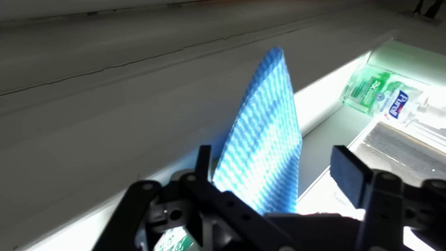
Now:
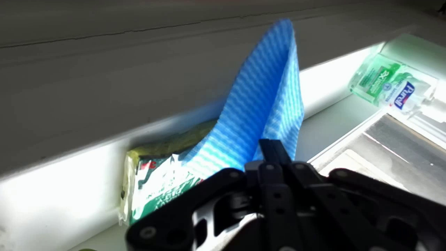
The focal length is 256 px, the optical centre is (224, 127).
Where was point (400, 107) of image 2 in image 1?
[396, 116]
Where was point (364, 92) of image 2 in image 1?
[357, 103]
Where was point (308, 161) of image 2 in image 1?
[311, 185]
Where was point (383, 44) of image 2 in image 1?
[369, 53]
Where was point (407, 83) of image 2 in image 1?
[400, 92]
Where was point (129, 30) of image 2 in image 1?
[108, 67]
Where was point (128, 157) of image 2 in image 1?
hidden
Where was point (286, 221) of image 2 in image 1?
on the gripper
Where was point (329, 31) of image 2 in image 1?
[314, 45]
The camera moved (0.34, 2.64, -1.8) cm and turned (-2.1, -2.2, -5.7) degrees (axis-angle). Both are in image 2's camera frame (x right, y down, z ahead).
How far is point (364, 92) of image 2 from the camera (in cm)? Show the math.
Match in image 1: (357, 103)
Lens distortion: small
Without the rotation = (357, 103) rotated by (2.1, 2.2, 5.7) degrees = (372, 107)
Shift in y = 107 - 92 = 15 px
Pixels from centre = 107 - 127 = -20 px
Depth = (focal length * move down - pixels from centre * move ahead) / shift = (256 * 2.64 - (-20) * (-1.8)) / 15 = (675.84 - 36) / 15 = 639.84 / 15 = 42.7 cm
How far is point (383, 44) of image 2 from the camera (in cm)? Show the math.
Match in image 1: (369, 53)
Lens distortion: small
Without the rotation = (369, 53) rotated by (2.1, 2.2, 5.7) degrees = (391, 57)
Shift in y = 57 - 44 = 13 px
Pixels from centre = 57 - 127 = -70 px
Depth = (focal length * move down - pixels from centre * move ahead) / shift = (256 * 2.64 - (-70) * (-1.8)) / 13 = (675.84 - 126) / 13 = 549.84 / 13 = 42.3 cm
